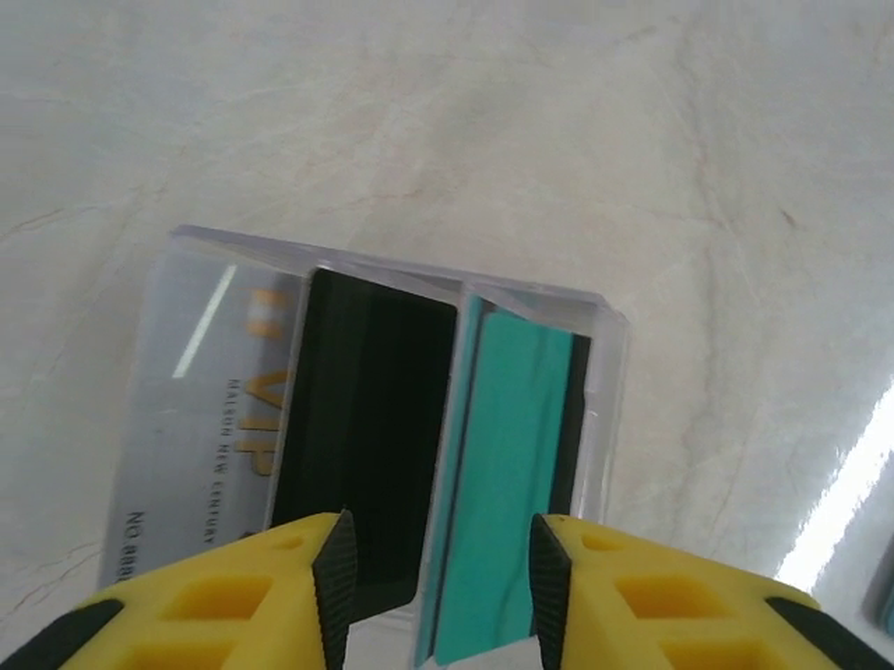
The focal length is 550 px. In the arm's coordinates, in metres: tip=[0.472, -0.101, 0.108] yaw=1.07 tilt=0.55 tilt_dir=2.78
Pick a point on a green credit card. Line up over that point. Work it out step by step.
Green credit card: at (503, 473)
Spot straight below the gripper: (455, 502)
Offset right in the picture ≈ 0.012 m
Offset up in the picture ≈ 0.004 m
Picture right, in the arm's axes = (cos(yaw), sin(yaw)) = (cos(1.07), sin(1.07)) = (0.480, 0.877)
Picture up, in the arm's axes = (-sin(yaw), cos(yaw)) = (-0.877, 0.480)
Move = offset right × picture right + offset up × picture up = 0.012 × (0.480, 0.877) + 0.004 × (-0.877, 0.480) = (0.002, 0.012) m
Target = tip + move = (0.472, -0.101) + (0.002, 0.012) = (0.474, -0.089) m
Length of the move = √(0.002² + 0.012²) = 0.012 m
Lined up already (within 0.02 m)? 0.012 < 0.02, so yes
